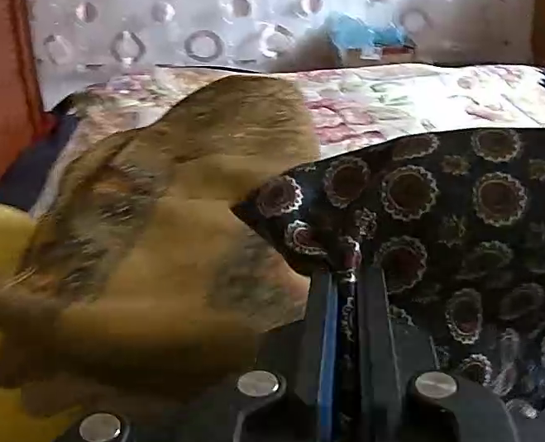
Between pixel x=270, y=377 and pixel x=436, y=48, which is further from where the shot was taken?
Pixel x=436, y=48.

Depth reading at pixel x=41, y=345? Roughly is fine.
0.2 m.

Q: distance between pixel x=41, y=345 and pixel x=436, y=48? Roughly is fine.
2.1 m.

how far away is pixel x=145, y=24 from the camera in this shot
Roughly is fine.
1.9 m.

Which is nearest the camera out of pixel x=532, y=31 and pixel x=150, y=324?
Pixel x=150, y=324.

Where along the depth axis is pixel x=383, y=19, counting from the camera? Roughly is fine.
2.0 m.

